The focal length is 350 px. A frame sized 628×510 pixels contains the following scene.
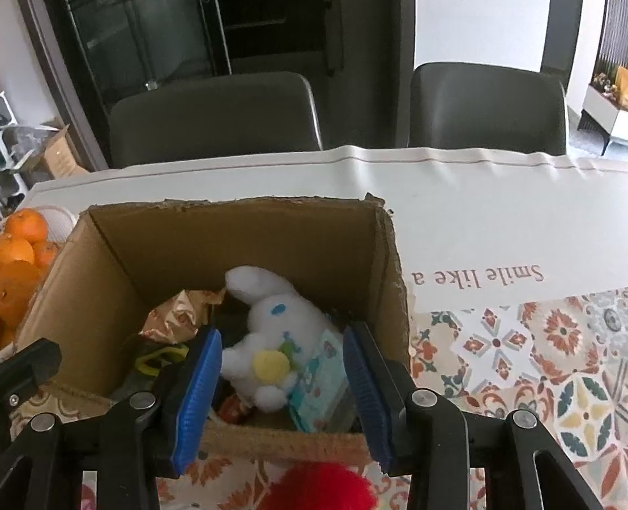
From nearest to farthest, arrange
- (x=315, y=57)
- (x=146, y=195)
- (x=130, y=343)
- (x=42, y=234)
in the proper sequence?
(x=130, y=343)
(x=42, y=234)
(x=146, y=195)
(x=315, y=57)

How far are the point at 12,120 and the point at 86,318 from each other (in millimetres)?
1739

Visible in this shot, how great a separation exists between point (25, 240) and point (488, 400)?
522 millimetres

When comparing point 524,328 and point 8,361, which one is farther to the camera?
point 524,328

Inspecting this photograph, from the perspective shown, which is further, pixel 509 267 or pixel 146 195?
pixel 146 195

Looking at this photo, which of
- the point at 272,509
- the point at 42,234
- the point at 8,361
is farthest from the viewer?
the point at 42,234

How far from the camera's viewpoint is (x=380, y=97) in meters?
1.47

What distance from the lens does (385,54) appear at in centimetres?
131.2

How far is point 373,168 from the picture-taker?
500mm

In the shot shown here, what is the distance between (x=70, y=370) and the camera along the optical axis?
0.687 feet

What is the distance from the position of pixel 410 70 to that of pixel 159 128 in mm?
1038

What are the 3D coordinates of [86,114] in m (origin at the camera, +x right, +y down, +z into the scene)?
(-1.102, -0.688, 1.342)

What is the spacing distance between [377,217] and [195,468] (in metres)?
0.25

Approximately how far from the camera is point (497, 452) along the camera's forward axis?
0.227 feet

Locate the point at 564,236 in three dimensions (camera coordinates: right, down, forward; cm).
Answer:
(35.0, -2.2, 39.5)

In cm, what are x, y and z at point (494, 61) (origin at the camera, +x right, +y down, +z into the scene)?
(74.8, -76.3, 111.5)

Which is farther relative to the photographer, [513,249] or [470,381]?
[513,249]

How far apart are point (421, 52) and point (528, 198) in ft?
3.14

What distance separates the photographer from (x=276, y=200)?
0.23 m

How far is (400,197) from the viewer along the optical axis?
456mm

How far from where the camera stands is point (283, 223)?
24.0 cm

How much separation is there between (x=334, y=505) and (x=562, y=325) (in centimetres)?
30.4

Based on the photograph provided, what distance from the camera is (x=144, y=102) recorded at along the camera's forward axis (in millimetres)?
506
